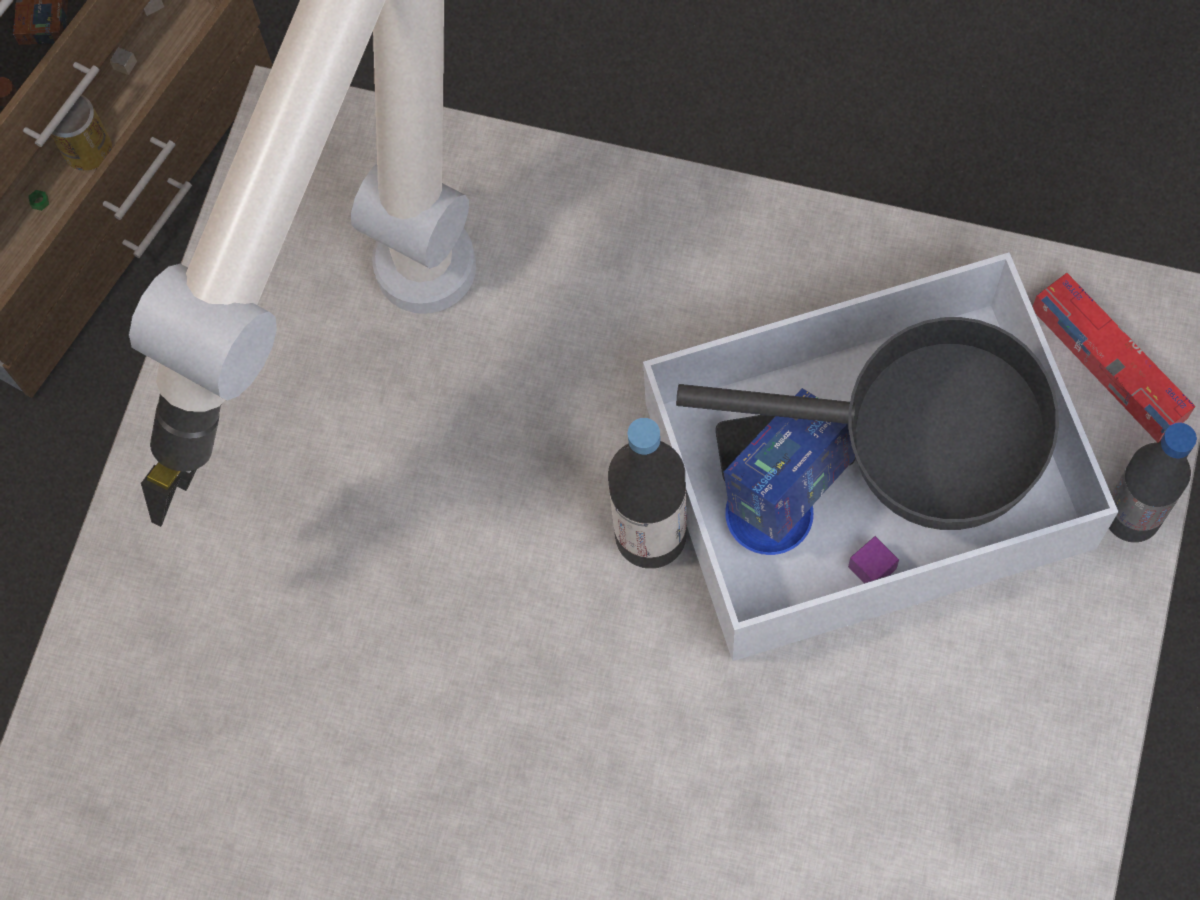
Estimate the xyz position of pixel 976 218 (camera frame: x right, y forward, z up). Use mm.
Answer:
(577, 3166, 355)

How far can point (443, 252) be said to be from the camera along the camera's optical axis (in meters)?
2.190

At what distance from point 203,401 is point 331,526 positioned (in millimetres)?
416

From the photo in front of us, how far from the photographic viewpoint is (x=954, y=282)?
216.7 cm

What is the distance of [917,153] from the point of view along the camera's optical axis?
3209mm

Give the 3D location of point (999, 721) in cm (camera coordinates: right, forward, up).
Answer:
(40.7, 210.2, -27.6)

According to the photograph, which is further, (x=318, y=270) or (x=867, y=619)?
(x=318, y=270)

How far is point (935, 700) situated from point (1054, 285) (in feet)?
1.547

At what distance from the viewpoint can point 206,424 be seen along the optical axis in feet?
6.085

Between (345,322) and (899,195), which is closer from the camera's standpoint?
(345,322)

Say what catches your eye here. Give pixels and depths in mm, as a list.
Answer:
- box [1112,356]: 2195 mm
- pot [934,420]: 2099 mm

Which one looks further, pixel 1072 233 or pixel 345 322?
pixel 1072 233

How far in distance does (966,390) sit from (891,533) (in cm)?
17.9

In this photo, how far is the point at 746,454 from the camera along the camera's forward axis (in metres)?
2.076

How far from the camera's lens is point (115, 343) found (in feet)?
10.355

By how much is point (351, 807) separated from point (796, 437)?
587 mm

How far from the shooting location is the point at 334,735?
2.128 meters

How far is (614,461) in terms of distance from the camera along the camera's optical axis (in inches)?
79.05
